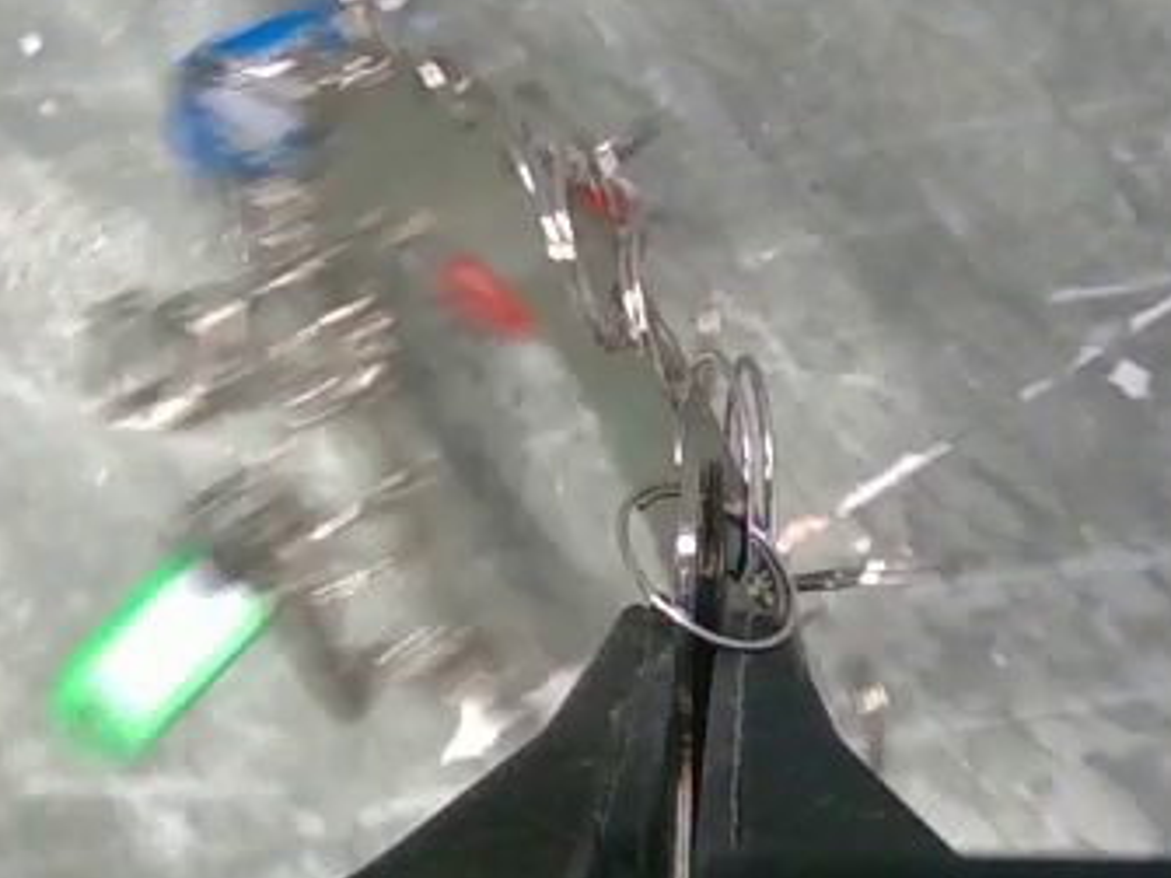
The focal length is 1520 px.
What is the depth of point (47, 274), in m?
0.27
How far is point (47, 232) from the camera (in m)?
0.27
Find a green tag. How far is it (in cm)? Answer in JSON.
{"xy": [173, 634], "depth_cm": 28.7}
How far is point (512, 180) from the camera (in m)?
0.28
